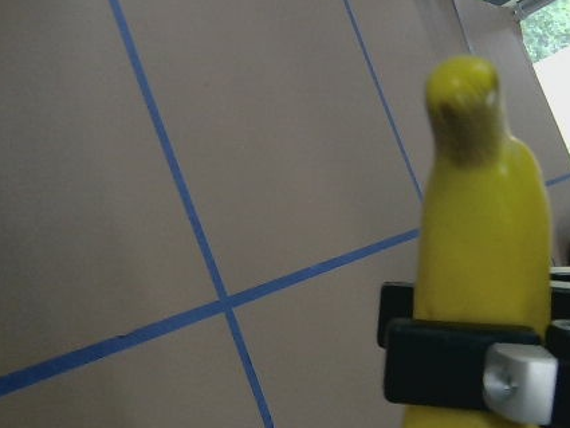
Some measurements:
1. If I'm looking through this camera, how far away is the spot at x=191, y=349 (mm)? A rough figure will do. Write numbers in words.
four hundred thirty-two millimetres
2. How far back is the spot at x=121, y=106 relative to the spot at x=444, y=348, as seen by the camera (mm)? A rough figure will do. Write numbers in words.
three hundred twenty-four millimetres
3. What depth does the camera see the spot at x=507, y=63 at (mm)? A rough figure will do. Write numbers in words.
one thousand two hundred eighty-five millimetres
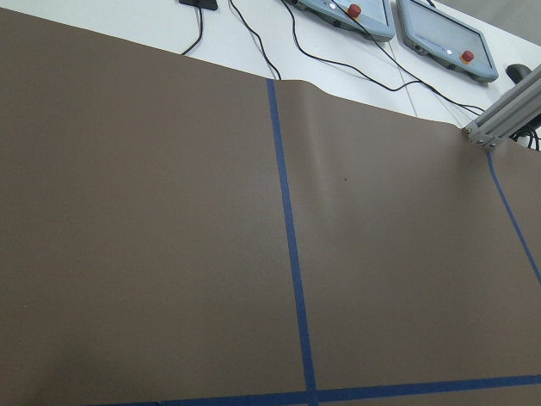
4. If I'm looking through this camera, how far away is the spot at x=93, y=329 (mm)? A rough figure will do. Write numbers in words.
three hundred ten millimetres
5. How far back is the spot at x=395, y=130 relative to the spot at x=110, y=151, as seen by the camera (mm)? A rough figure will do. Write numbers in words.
two hundred fifteen millimetres
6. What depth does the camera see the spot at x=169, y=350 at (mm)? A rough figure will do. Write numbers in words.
three hundred twenty-five millimetres
